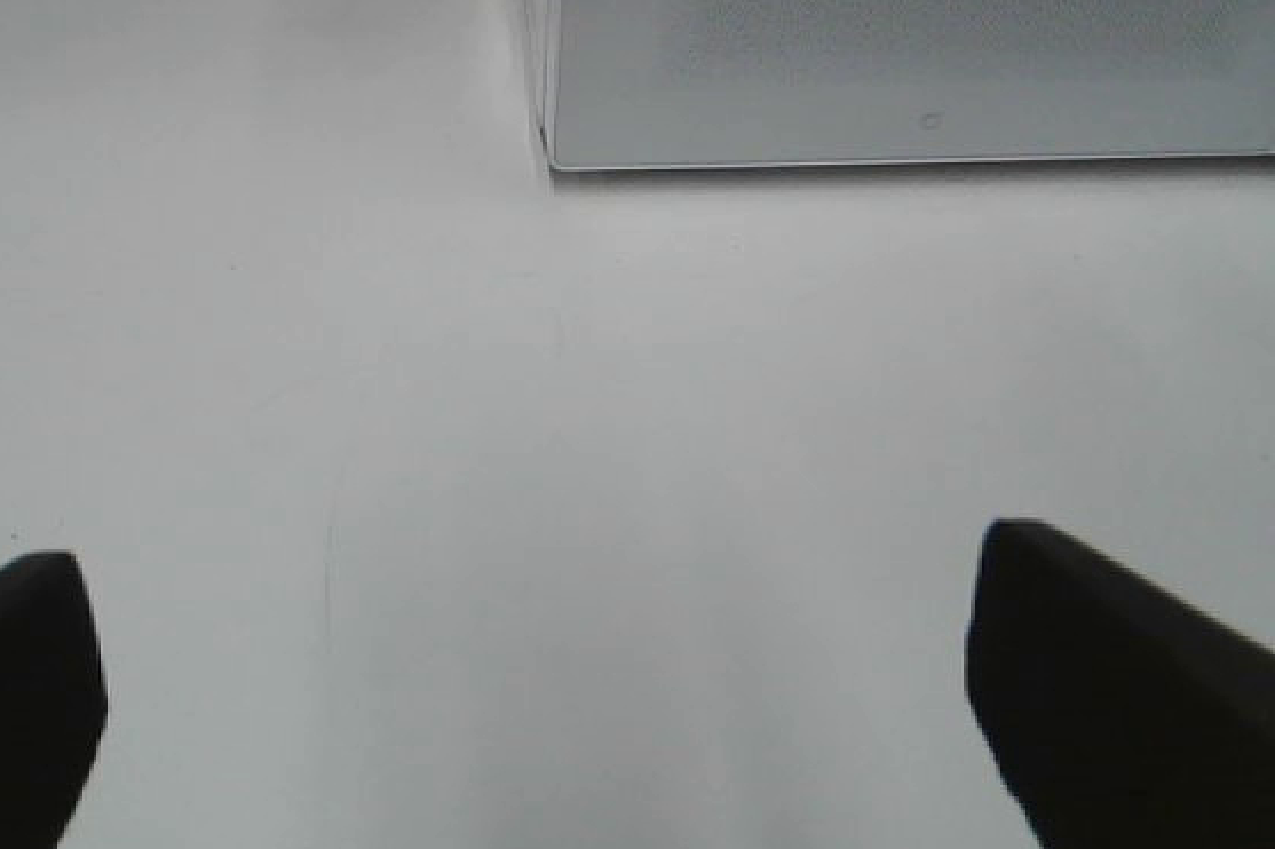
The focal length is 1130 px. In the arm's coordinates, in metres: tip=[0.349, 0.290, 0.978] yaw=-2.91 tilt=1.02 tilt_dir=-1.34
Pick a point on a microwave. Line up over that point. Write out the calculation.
Microwave: at (717, 24)
Going straight down, the gripper lands: below the image
Error right in the image ≈ 0.078 m
Error up in the image ≈ 0.357 m
Image right, in the arm's axes = (cos(yaw), sin(yaw)) = (cos(-2.91), sin(-2.91)) = (-0.973, -0.230)
Image up, in the arm's axes = (-sin(yaw), cos(yaw)) = (0.230, -0.973)
Move = error right · image right + error up · image up = 0.078 · (-0.973, -0.230) + 0.357 · (0.230, -0.973) = (0.006, -0.365) m
Target = tip + move = (0.349, 0.290) + (0.006, -0.365) = (0.355, -0.075) m
Length of the move = √(0.006² + (-0.365)²) = 0.365 m
Lined up already (within 0.02 m)? 0.365 ≥ 0.02, so no
